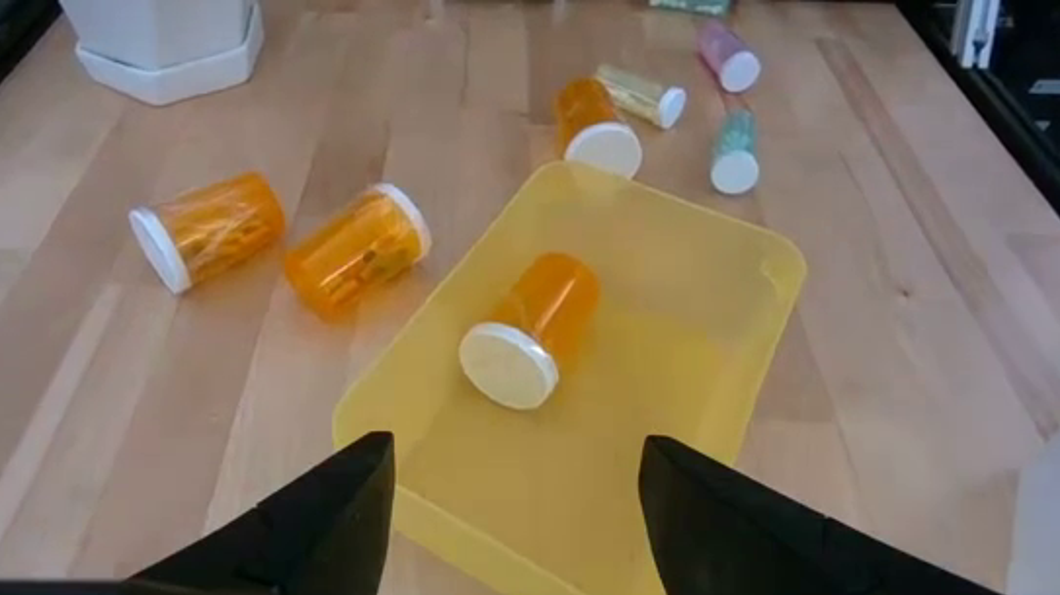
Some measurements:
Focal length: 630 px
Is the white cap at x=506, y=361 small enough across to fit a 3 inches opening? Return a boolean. true
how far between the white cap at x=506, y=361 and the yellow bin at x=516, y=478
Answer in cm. 5.2 centimetres
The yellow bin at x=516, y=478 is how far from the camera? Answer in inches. 10.9 inches
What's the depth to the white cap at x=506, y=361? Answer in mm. 277 millimetres
